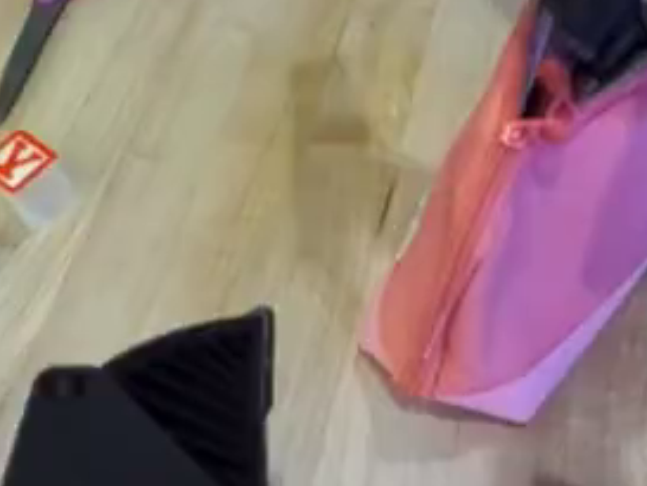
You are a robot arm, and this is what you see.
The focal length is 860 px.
Input: Along the viewing direction, how far away is the point at (x=171, y=67)? [centimetres] Leave out the unit.
Output: 47.2
Input: What's the depth of the point at (x=565, y=86) in this frame? [centimetres] Leave out the unit.
Output: 32.0
Input: the depth at the point at (x=548, y=53)? [centimetres] Leave out the unit.
Output: 31.9
